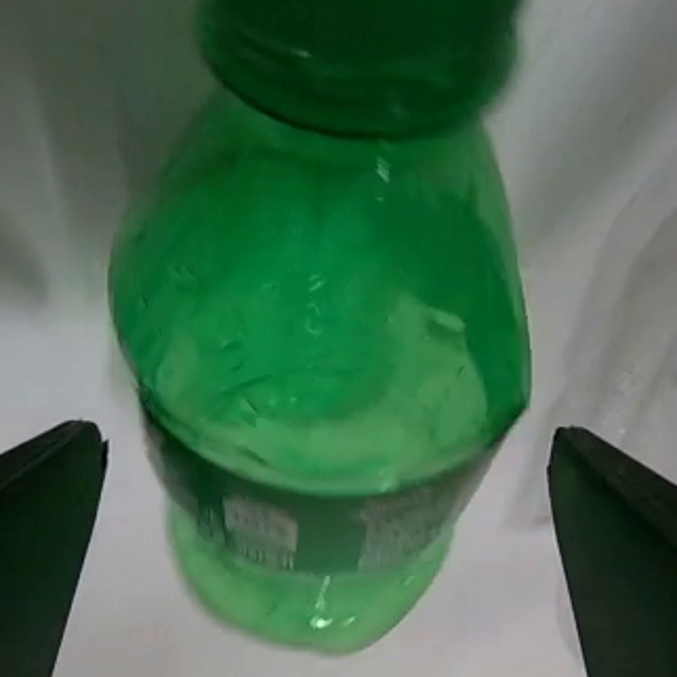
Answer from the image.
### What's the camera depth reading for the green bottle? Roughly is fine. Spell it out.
four inches

